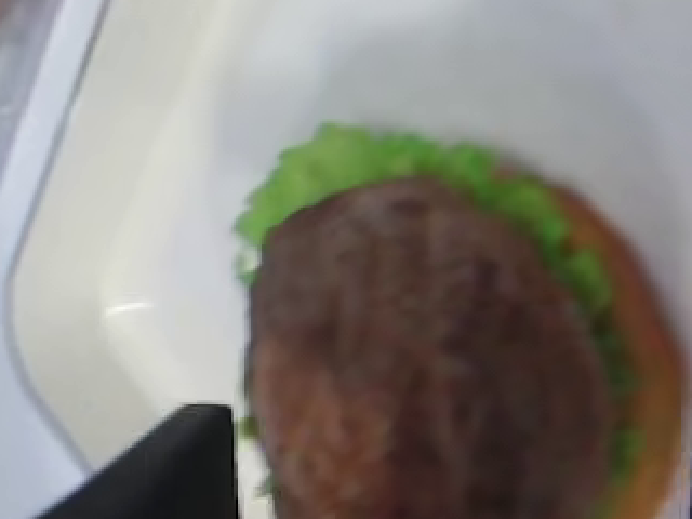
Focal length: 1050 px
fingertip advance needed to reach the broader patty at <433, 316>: 3.1 in
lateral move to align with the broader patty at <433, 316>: Left: 0.3 in
